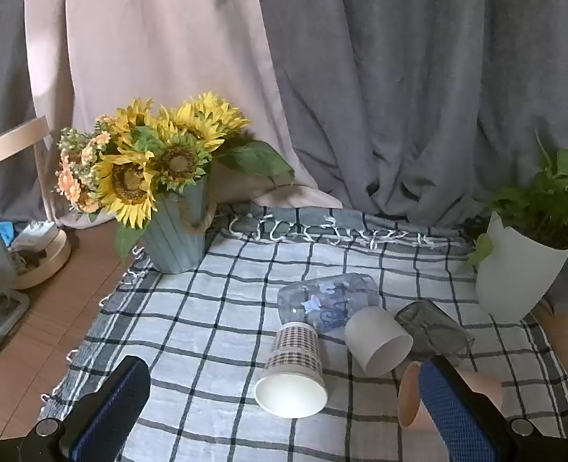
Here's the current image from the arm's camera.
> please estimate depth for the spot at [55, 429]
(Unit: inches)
The estimated depth of the spot at [55, 429] from the camera is 2.2 in.
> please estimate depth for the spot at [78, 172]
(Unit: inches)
The estimated depth of the spot at [78, 172] from the camera is 13.5 in.
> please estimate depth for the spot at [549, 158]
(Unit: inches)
The estimated depth of the spot at [549, 158] from the camera is 13.5 in.
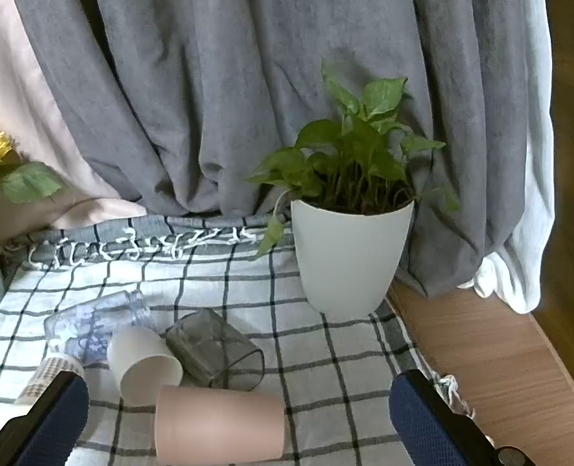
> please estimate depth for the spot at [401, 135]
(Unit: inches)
The estimated depth of the spot at [401, 135] from the camera is 17.4 in.
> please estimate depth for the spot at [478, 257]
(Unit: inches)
The estimated depth of the spot at [478, 257] from the camera is 18.3 in.
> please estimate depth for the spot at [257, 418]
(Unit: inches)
The estimated depth of the spot at [257, 418] from the camera is 11.7 in.
